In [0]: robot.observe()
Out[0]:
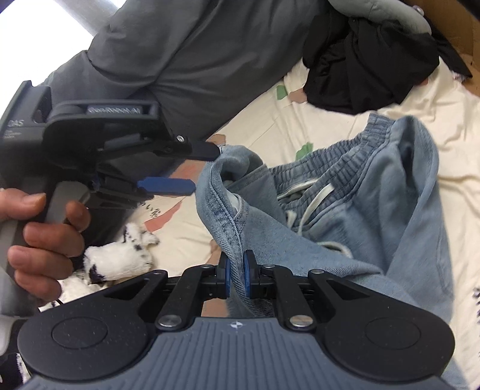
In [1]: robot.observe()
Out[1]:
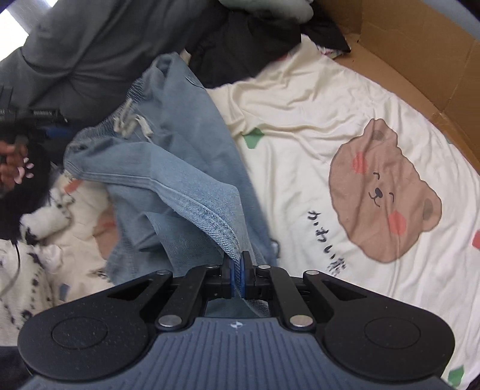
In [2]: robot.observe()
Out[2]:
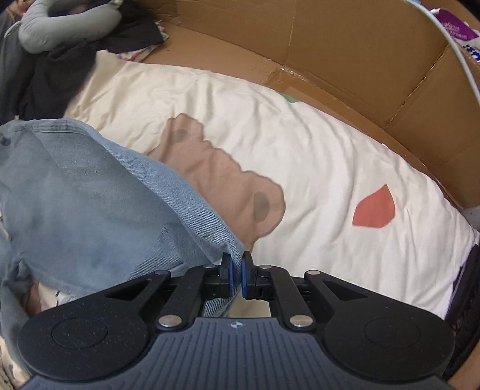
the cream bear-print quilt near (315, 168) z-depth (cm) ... 28
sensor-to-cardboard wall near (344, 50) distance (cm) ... 24
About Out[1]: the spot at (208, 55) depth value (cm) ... 42
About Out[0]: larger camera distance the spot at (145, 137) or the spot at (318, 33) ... spot at (318, 33)
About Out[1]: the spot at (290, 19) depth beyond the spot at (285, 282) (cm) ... 25
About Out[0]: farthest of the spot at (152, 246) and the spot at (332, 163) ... spot at (152, 246)
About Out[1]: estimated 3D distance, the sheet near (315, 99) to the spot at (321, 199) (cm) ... 20
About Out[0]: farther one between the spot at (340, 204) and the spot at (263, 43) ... spot at (263, 43)
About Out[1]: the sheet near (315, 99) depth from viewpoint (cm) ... 37
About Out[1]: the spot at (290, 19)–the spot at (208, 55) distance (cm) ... 20
